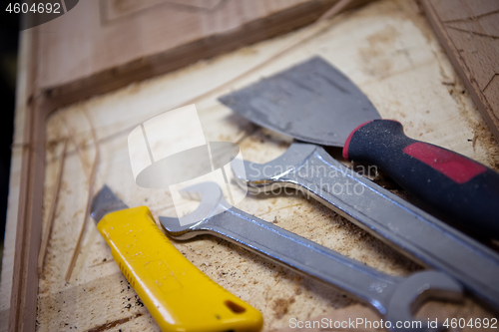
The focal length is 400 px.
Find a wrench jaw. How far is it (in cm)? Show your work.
Location: (271, 169)
Endpoints: (238, 183), (317, 147)
Size in the image = sqrt((317 - 238)^2 + (183 - 147)^2) = 87 px
True size: about 5.0 cm
Depth = focal length * true size / size in the image = 400 * 5.0 / 87 = 23.0 cm
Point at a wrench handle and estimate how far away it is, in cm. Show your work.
Location: (302, 255)
Endpoints: (213, 217), (392, 293)
Size in the image = sqrt((392 - 213)^2 + (293 - 217)^2) = 194 px
True size: about 9.1 cm
Depth = focal length * true size / size in the image = 400 * 9.1 / 194 = 18.8 cm
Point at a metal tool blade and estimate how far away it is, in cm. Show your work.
Location: (304, 103)
Endpoints: (219, 99), (376, 111)
Size in the image = sqrt((376 - 219)^2 + (111 - 99)^2) = 157 px
True size: about 10.1 cm
Depth = focal length * true size / size in the image = 400 * 10.1 / 157 = 25.7 cm
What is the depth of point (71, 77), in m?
0.332
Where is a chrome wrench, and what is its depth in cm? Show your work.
Location: (315, 260)
Endpoints: (160, 218), (456, 299)
Size in the image = sqrt((456 - 160)^2 + (299 - 218)^2) = 307 px
True size: about 14.1 cm
Depth = focal length * true size / size in the image = 400 * 14.1 / 307 = 18.4 cm
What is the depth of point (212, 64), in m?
0.324
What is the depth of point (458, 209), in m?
0.174
